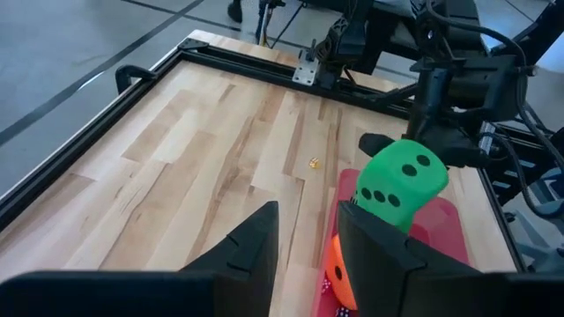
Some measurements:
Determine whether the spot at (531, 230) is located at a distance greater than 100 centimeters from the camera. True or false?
True
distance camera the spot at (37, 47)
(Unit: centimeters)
Approx. 209.2 centimeters
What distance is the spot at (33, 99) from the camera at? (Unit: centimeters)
Approx. 172.9 centimeters
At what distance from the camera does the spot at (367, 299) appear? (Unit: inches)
Approx. 3.1 inches
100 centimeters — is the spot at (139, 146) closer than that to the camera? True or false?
True
